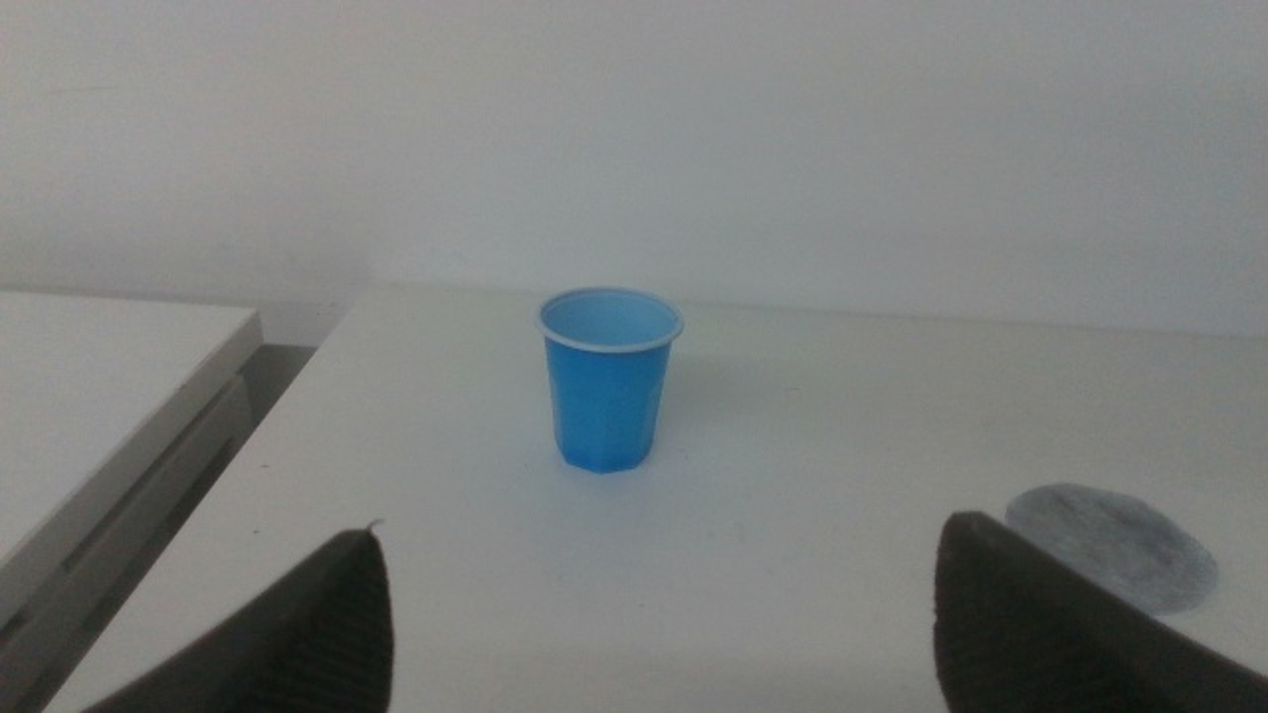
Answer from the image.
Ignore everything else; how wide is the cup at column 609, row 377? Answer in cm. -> 5.6 cm wide.
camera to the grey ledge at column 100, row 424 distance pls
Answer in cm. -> Close to 47.6 cm.
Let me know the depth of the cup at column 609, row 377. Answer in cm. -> It's 42.0 cm away.
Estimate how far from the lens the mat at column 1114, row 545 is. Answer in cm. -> Looks like 42.3 cm.
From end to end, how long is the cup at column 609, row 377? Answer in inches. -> 3.7 in, roughly.
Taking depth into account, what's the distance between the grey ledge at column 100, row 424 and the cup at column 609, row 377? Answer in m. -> 0.277 m or so.
